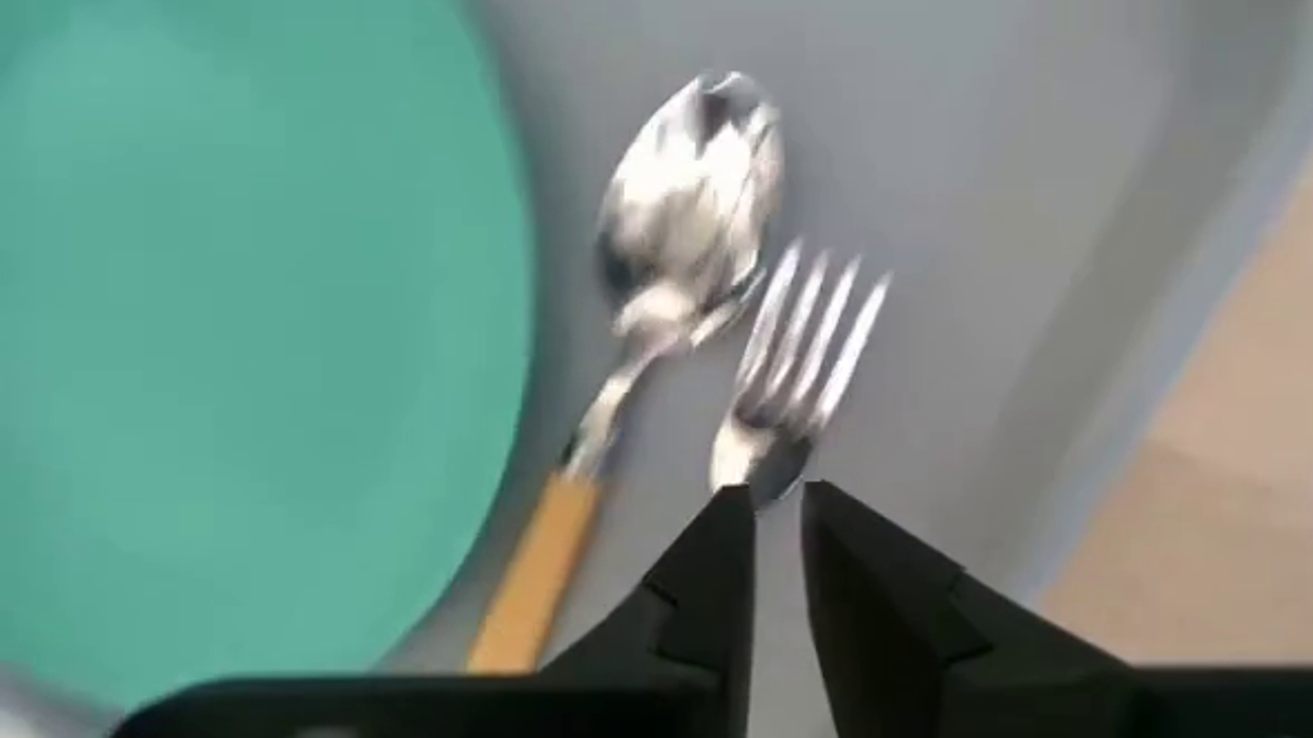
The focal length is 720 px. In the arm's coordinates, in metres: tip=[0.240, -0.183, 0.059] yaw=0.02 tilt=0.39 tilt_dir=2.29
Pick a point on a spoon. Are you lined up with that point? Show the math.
Spoon: at (672, 232)
Going straight down, the gripper lands at: (825, 459)
Error right in the picture ≈ -0.034 m
Error up in the picture ≈ 0.054 m
Picture right, in the arm's axes = (cos(yaw), sin(yaw)) = (cos(0.02), sin(0.02)) = (1.000, 0.020)
Picture up, in the arm's axes = (-sin(yaw), cos(yaw)) = (-0.020, 1.000)
Move = error right × picture right + error up × picture up = -0.034 × (1.000, 0.020) + 0.054 × (-0.020, 1.000) = (-0.035, 0.053) m
Goal = tip + move = (0.240, -0.183) + (-0.035, 0.053) = (0.205, -0.130) m
Length of the move = √((-0.035)² + 0.053²) = 0.064 m
Lined up (within 0.02 m)? 0.064 ≥ 0.02, so no
